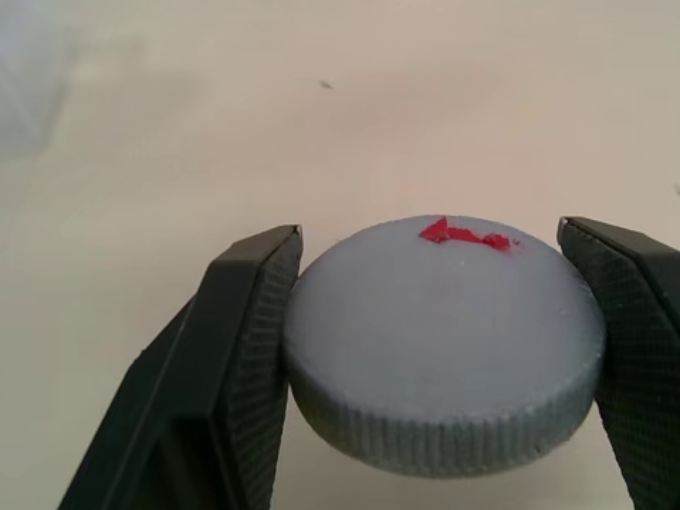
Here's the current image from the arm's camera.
- What does the grey lid measure across? Roughly is fine.
- 0.04 meters wide.
